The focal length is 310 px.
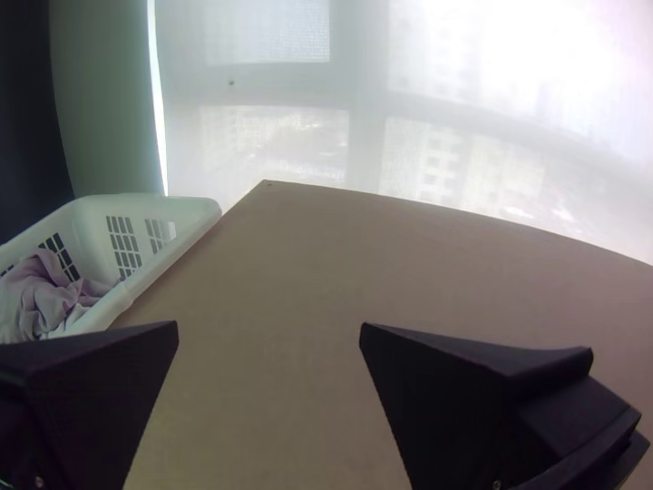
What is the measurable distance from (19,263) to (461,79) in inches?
37.67

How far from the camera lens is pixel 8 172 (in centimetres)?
64.3

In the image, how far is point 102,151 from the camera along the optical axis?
0.844 meters

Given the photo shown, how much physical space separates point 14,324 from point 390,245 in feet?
1.982

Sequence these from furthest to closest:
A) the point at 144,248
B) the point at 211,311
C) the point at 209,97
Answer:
the point at 209,97 > the point at 144,248 > the point at 211,311

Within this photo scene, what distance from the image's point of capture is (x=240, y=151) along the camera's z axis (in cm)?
74.2

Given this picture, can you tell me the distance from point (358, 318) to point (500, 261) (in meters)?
0.256

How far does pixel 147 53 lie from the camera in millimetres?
645

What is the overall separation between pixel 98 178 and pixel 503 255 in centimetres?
122.5

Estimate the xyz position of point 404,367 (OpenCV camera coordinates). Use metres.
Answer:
(0.023, 0.033, 0.081)

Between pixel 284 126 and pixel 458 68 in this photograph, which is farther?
pixel 284 126

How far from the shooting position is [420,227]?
18.64 inches

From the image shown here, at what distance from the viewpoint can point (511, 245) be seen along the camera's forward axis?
454 millimetres

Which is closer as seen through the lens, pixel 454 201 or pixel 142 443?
pixel 142 443

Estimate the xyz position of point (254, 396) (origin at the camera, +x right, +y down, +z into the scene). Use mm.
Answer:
(-50, 113, 210)

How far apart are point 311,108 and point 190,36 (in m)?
0.368

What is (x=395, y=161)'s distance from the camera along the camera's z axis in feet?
2.233

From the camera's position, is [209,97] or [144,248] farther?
[209,97]

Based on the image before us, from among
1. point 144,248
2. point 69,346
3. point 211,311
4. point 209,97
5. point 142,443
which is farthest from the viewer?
point 209,97

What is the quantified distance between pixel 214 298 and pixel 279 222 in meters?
0.182

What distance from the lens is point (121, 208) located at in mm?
493

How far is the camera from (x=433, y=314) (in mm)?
306

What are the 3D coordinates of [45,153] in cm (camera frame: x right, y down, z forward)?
(-104.1, -36.7, 79.2)
